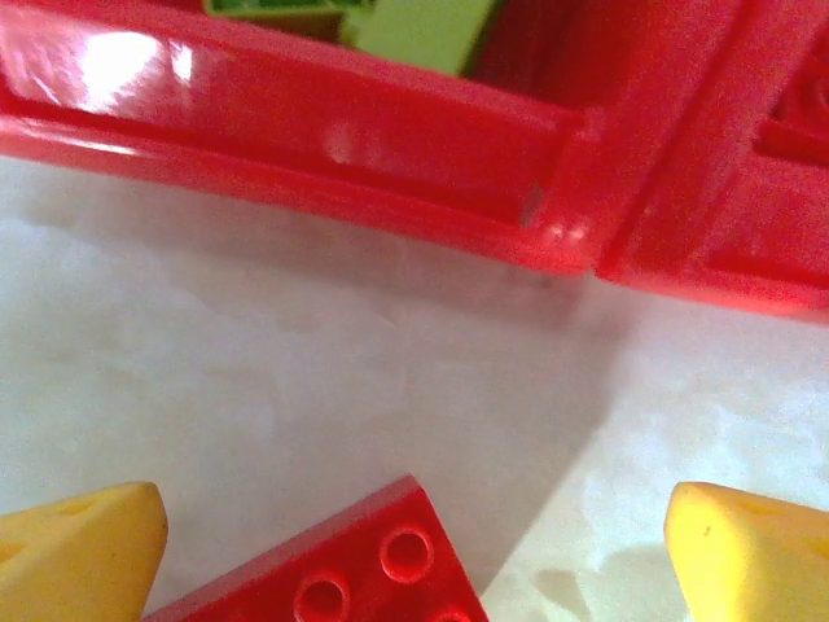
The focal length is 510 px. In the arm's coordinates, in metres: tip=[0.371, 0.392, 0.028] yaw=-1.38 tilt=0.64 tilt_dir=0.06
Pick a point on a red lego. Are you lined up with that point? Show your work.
Red lego: at (343, 577)
Where the gripper would land if lowered straight down: (418, 509)
Error right in the image ≈ -0.013 m
Error up in the image ≈ -0.011 m
Image right, in the arm's axes = (cos(yaw), sin(yaw)) = (cos(-1.38), sin(-1.38)) = (0.190, -0.982)
Image up, in the arm's axes = (-sin(yaw), cos(yaw)) = (0.982, 0.190)
Move = error right · image right + error up · image up = -0.013 · (0.190, -0.982) + (-0.011) · (0.982, 0.190) = (-0.013, 0.011) m
Goal = tip + move = (0.371, 0.392) + (-0.013, 0.011) = (0.358, 0.403) m
Length of the move = √((-0.013)² + 0.011²) = 0.017 m
Lined up (within 0.02 m)? 0.017 < 0.02, so yes
